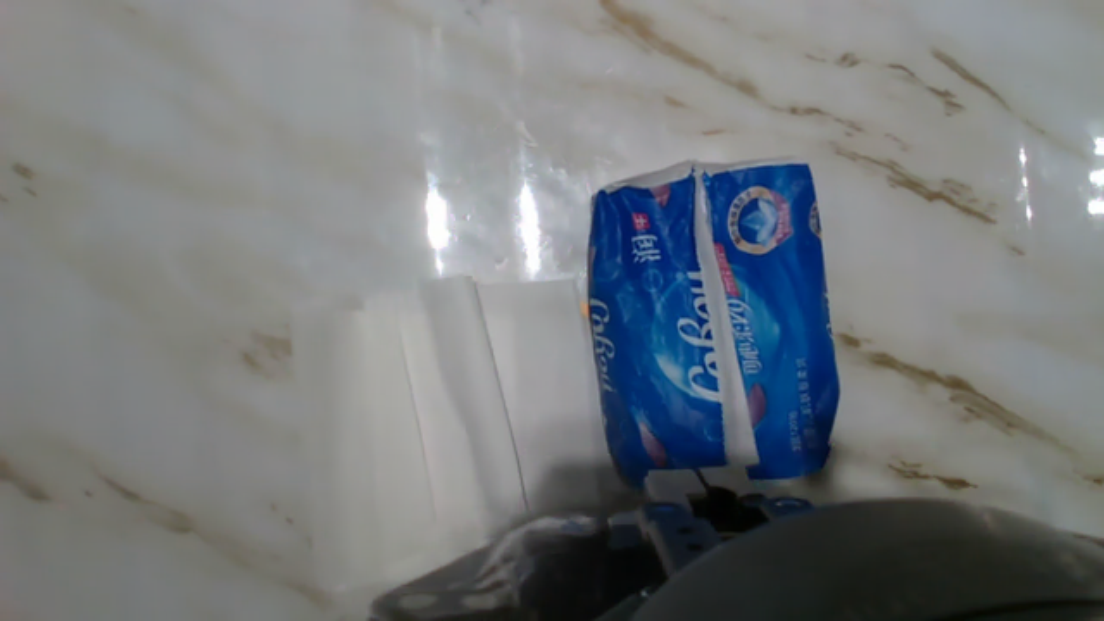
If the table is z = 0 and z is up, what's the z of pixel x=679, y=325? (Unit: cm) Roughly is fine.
4 centimeters.
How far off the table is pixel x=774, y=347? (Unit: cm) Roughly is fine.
4 centimeters.
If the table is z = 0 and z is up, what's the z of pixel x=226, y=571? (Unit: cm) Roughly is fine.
0 centimeters.
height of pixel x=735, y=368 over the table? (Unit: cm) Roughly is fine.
5 centimeters.
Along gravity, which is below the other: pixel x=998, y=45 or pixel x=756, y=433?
Pixel x=998, y=45.
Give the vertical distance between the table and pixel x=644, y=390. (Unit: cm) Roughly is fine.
4 centimeters.
